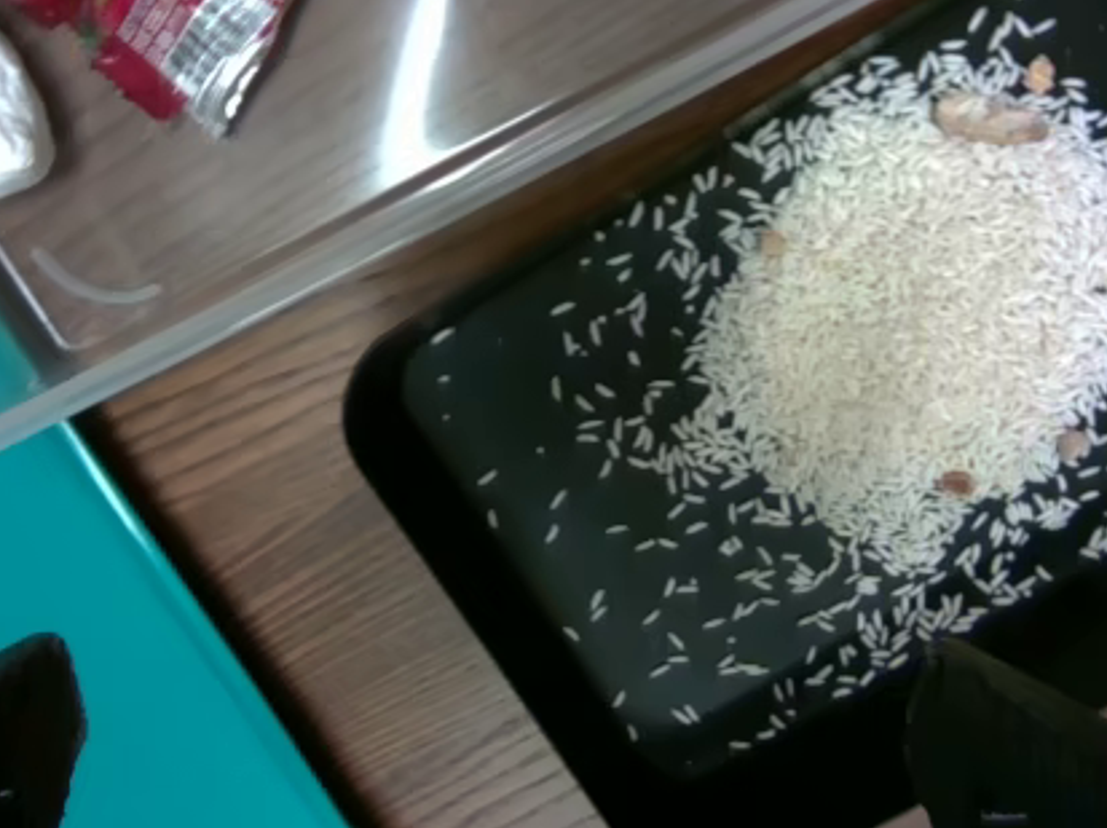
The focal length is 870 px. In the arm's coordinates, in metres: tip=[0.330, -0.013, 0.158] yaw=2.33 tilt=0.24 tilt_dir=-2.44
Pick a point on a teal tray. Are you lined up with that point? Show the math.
Teal tray: at (12, 556)
Going straight down, the gripper lands at: (486, 378)
Error right in the image ≈ -0.146 m
Error up in the image ≈ -0.057 m
Image right, in the arm's axes = (cos(yaw), sin(yaw)) = (cos(2.33), sin(2.33)) = (-0.688, 0.725)
Image up, in the arm's axes = (-sin(yaw), cos(yaw)) = (-0.725, -0.688)
Move = error right · image right + error up · image up = -0.146 · (-0.688, 0.725) + (-0.057) · (-0.725, -0.688) = (0.142, -0.067) m
Target = tip + move = (0.330, -0.013) + (0.142, -0.067) = (0.472, -0.080) m
Distance to move = √(0.142² + (-0.067)²) = 0.157 m
Lined up (within 0.02 m)? 0.157 ≥ 0.02, so no
